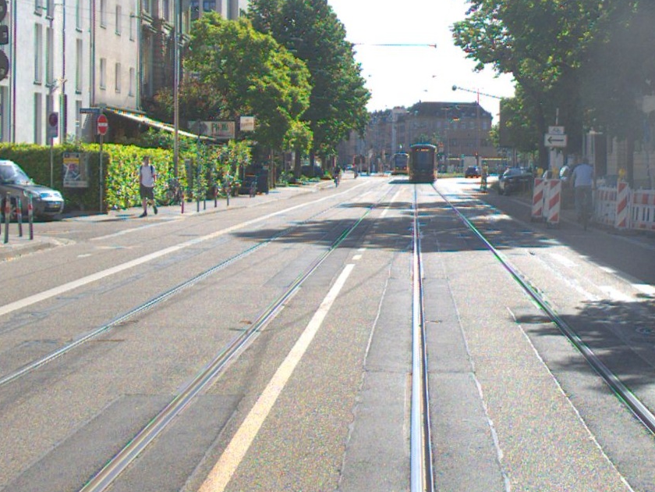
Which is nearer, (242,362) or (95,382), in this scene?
(95,382)

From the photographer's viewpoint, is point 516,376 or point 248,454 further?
point 516,376

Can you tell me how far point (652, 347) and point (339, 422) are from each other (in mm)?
4116

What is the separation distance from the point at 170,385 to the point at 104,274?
32.0 ft

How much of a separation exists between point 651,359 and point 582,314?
3.11 metres

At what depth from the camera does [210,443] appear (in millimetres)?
7234

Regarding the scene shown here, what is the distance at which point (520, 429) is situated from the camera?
7473mm

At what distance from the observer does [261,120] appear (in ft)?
248

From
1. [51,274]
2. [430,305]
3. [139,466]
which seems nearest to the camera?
[139,466]

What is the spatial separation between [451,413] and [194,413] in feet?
5.29

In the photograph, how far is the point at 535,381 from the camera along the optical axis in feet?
30.1

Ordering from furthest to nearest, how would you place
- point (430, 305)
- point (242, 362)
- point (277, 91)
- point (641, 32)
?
point (277, 91) > point (641, 32) > point (430, 305) > point (242, 362)

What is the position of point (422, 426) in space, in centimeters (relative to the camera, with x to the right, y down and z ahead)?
(59, 106, 789)

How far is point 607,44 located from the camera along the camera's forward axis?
119 ft

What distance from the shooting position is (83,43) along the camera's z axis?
5916cm

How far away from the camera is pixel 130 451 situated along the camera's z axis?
23.2ft

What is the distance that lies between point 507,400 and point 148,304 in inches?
279

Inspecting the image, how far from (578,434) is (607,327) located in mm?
4852

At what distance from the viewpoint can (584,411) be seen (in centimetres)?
813

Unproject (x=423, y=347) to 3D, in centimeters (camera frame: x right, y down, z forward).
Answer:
(84, 85, 1111)

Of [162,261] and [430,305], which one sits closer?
[430,305]

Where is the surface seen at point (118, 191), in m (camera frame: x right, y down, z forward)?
(-6.61, -1.65, 40.86)

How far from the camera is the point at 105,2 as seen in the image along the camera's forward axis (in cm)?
6340
